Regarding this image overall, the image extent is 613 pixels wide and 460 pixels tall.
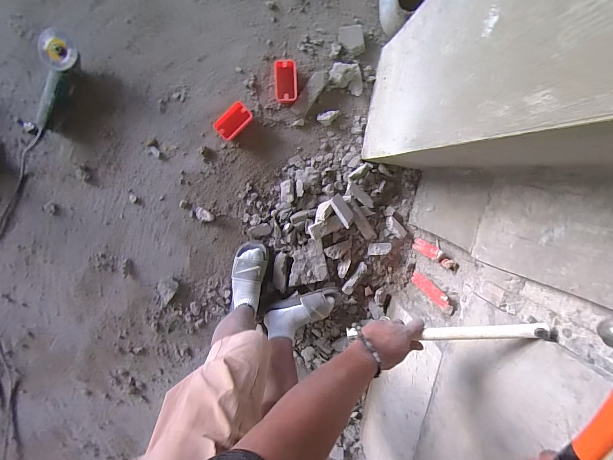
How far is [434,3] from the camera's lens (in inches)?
24.23

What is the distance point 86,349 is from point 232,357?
79.0cm

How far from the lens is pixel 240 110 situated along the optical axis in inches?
35.48

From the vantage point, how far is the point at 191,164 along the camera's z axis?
966 mm

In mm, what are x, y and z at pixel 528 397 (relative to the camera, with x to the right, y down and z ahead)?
(346, 260, 487)

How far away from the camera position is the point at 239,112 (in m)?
0.903

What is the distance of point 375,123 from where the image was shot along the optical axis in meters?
0.881

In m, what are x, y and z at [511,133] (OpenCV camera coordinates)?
(0.222, -0.105, 0.339)

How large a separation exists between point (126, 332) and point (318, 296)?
0.643 m

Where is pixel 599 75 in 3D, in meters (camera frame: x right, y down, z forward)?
(0.238, -0.125, 0.254)

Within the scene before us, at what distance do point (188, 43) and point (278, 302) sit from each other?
2.719ft

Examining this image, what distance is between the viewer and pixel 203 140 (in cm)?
96.3

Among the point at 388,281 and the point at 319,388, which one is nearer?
the point at 319,388

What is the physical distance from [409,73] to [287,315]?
2.406ft

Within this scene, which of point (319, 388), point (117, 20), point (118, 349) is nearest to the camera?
point (319, 388)

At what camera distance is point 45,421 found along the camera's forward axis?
3.295 ft

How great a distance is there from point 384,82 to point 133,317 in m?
1.055

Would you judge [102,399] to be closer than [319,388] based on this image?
No

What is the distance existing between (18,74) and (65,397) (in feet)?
3.249

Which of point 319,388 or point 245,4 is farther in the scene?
point 245,4

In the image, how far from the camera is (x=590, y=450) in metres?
0.243

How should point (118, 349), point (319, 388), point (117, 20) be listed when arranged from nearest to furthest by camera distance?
1. point (319, 388)
2. point (117, 20)
3. point (118, 349)

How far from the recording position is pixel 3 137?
90.1cm
